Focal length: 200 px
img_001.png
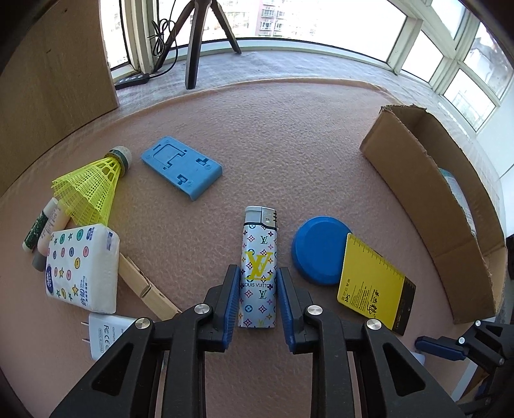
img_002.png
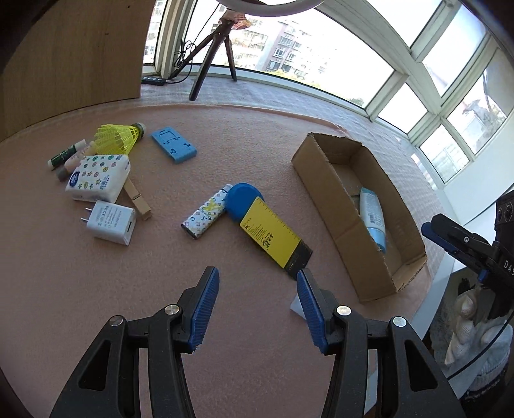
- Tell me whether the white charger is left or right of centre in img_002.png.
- left
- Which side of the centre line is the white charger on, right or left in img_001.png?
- left
